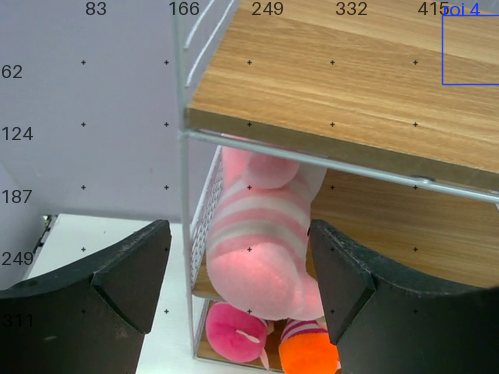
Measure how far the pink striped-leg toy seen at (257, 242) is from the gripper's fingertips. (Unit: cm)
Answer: 2.8
